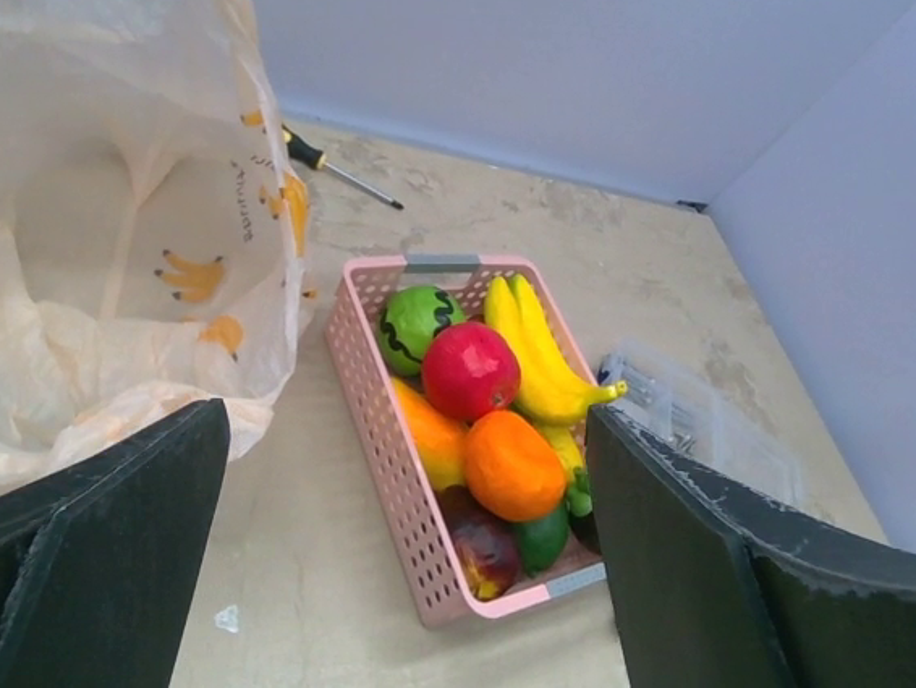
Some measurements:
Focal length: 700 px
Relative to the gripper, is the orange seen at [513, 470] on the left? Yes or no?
No
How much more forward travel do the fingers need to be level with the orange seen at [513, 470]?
Still 15.6 cm.
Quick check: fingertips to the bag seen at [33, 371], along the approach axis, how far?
Something like 15.9 cm.
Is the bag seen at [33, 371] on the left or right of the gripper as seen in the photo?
Pretty sure it's left.
